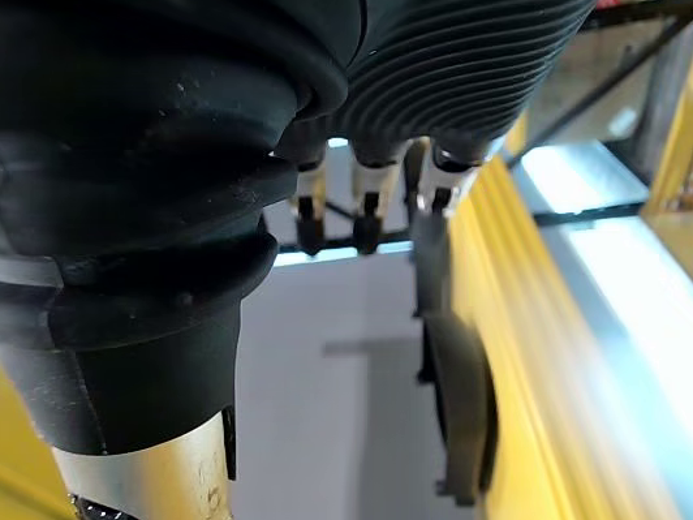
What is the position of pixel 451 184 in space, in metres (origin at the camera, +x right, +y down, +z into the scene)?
(0.039, -0.028, 0.156)

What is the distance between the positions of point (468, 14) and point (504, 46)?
1.3 centimetres

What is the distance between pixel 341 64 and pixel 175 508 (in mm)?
90

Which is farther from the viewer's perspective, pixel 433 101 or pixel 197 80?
pixel 433 101

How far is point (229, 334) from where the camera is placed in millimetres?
72

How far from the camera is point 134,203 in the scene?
49 mm

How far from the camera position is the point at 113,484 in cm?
6.8

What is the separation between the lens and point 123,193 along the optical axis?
48mm

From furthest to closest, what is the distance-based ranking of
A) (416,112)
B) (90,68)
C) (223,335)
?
(416,112) → (223,335) → (90,68)

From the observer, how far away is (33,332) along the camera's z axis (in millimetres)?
51

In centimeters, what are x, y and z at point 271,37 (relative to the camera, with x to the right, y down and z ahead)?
(-1.0, -2.9, 5.4)

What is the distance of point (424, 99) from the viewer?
93 millimetres

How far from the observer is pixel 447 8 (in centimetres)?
6.9

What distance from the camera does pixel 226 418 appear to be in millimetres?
76

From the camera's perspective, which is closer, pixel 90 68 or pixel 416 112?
pixel 90 68

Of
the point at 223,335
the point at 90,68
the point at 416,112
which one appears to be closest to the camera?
the point at 90,68

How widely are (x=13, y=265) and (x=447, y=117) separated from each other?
0.304 ft

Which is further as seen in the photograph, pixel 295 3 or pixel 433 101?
pixel 433 101

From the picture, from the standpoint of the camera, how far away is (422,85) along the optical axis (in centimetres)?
8.9

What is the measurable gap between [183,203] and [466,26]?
5.8cm

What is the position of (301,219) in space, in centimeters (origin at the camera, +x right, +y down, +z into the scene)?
(-1.9, -1.6, 16.4)

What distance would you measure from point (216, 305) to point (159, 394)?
0.019 metres

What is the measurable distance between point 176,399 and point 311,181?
9.8cm
